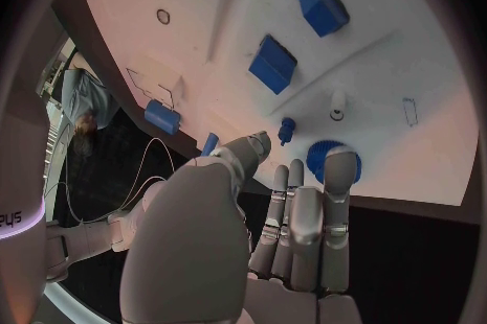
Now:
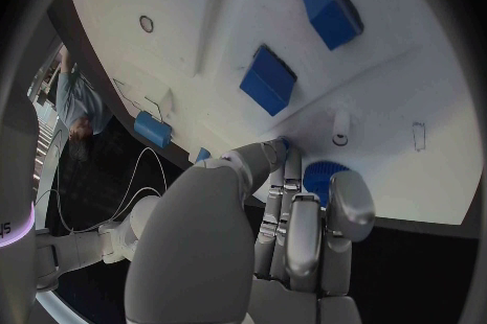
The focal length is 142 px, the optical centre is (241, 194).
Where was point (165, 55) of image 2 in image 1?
[180, 45]
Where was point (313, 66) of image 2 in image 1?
[310, 51]
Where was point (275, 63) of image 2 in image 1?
[278, 50]
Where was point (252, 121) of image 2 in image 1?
[259, 103]
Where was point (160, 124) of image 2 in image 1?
[170, 112]
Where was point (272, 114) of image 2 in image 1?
[277, 93]
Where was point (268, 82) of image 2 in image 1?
[273, 65]
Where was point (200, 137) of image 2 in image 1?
[210, 122]
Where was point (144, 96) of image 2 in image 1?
[157, 84]
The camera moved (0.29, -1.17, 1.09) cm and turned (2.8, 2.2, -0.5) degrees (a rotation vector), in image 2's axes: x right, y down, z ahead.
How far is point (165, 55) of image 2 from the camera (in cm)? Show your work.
In image 1: (180, 45)
Lens distortion: too large to triangulate
Depth ~ 7.4 cm
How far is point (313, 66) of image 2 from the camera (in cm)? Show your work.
In image 1: (310, 51)
Lens distortion: too large to triangulate
Depth ~ 4.7 cm
